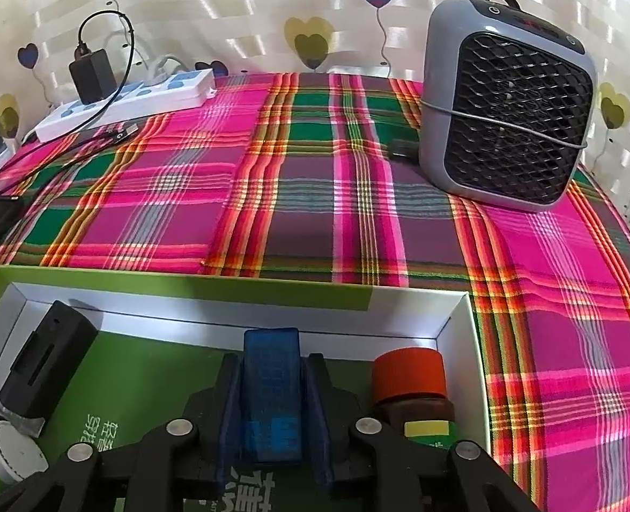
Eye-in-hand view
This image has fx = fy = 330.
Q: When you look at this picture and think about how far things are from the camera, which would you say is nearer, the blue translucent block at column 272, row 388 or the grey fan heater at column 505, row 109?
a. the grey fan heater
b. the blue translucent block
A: b.
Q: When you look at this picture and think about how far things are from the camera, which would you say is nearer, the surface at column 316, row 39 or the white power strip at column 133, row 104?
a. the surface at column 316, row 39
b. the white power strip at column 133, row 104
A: b.
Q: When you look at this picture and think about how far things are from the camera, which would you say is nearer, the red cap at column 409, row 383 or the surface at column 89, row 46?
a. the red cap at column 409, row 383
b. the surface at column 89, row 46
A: a.
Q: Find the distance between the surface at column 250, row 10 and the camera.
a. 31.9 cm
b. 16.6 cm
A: a.
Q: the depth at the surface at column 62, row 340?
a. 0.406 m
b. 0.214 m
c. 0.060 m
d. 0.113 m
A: d.
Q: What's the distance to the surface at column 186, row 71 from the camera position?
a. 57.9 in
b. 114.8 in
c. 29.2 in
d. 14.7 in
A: d.
